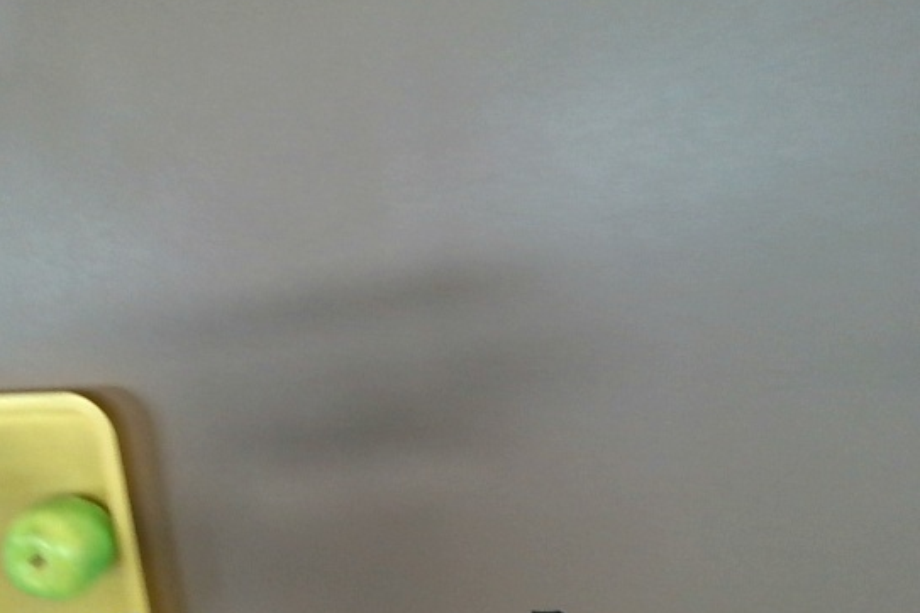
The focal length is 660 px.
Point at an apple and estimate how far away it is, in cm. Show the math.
Location: (60, 549)
Endpoints: (43, 501), (74, 594)
Size in the image = sqrt((74 - 43)**2 + (594 - 501)**2) = 98 px
Physical size ~ 7.9 cm
Depth = focal length * physical size / size in the image = 660 * 7.9 / 98 = 53.2 cm
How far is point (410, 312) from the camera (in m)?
0.466
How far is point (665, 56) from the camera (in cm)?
39.1
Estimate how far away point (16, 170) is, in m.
0.507
